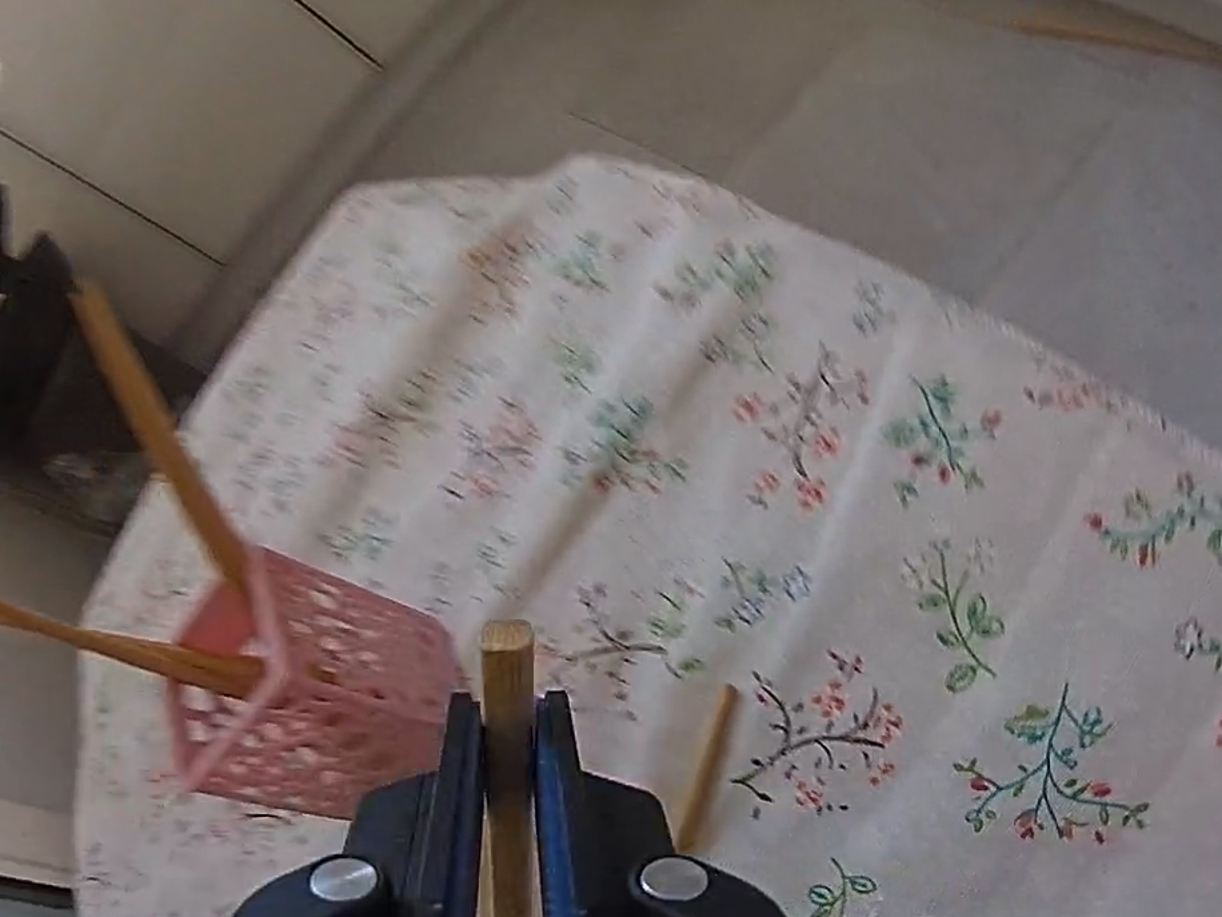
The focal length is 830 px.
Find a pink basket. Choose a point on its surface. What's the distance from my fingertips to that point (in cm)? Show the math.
Where the fingertips would meet: at (516, 748), depth ≈ 12.9 cm
Pink basket: at (304, 742), depth ≈ 27.1 cm
Forward = object depth - fingertip depth = 27.1 - 12.9 = 14.2 cm
Right of the fingertips ≈ -7.2 cm
Down from the fingertips ≈ 4.0 cm
Distance = √(forward² + right² + down²) = √(14.2² + (-7.2)² + 4.0²) = 16.4 cm
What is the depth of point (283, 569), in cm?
29.0
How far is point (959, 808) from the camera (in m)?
0.194
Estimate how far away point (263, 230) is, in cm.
121.9
